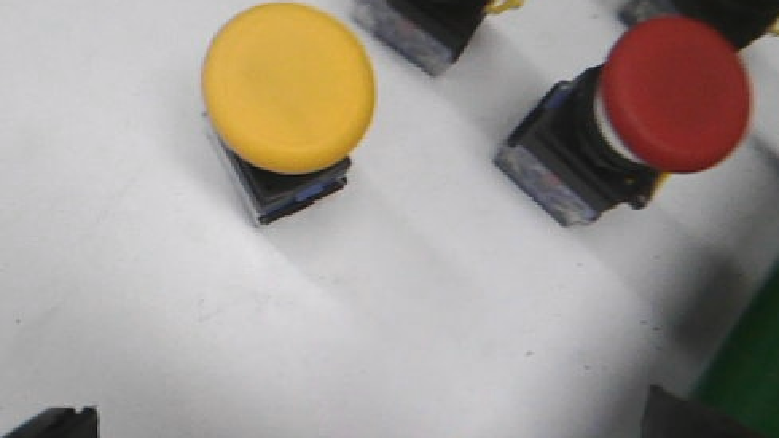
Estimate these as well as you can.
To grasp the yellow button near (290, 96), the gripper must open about 0.037 meters.
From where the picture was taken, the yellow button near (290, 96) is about 0.168 meters away.
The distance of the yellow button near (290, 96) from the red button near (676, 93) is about 0.091 meters.
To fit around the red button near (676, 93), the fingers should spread 0.037 meters.
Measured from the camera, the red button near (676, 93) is 0.186 meters away.
